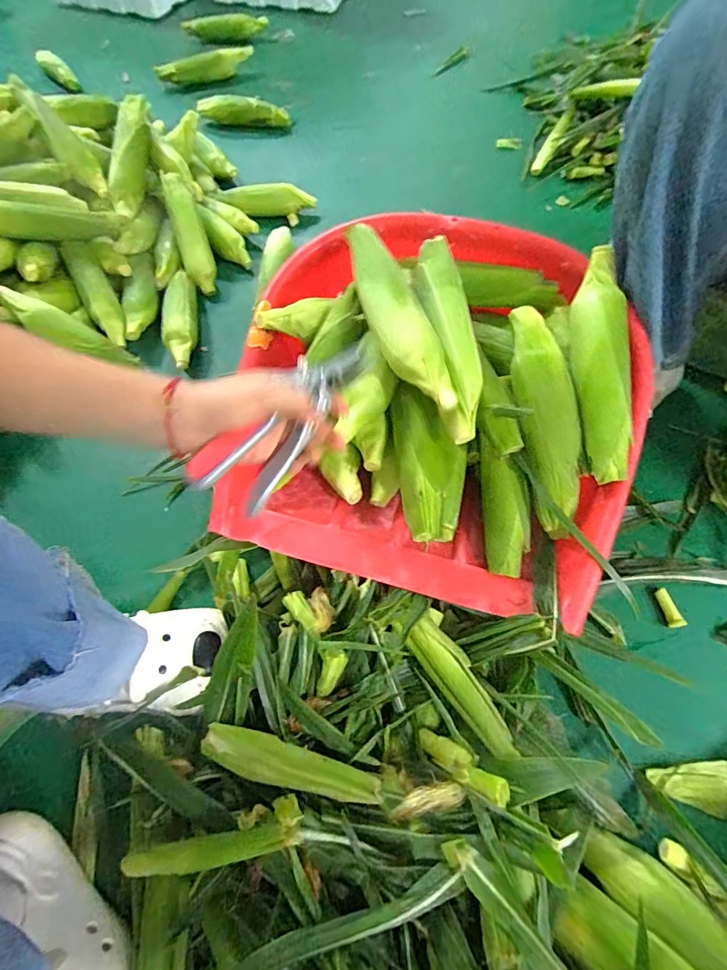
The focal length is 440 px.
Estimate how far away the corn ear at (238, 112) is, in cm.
108.5
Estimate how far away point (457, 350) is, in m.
0.442
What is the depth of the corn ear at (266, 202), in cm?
92.5
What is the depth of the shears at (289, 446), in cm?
37.9
